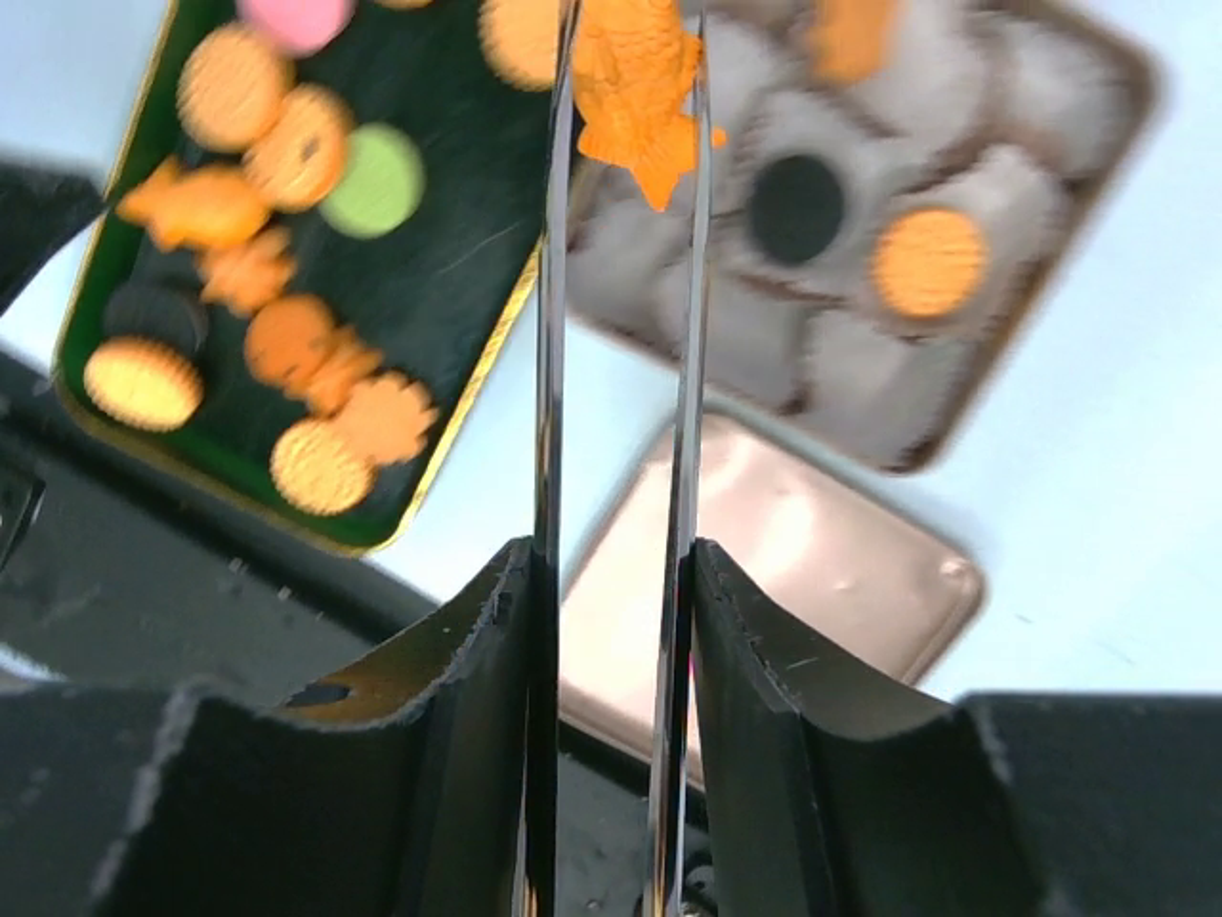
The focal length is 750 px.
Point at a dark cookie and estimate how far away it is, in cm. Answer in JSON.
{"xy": [797, 209], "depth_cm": 32.7}
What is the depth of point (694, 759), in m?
0.421
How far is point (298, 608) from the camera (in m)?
0.404
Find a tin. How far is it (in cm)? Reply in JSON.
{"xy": [1117, 115], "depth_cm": 29.5}
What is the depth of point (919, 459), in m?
0.323
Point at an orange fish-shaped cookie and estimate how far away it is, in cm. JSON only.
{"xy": [640, 98], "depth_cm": 19.7}
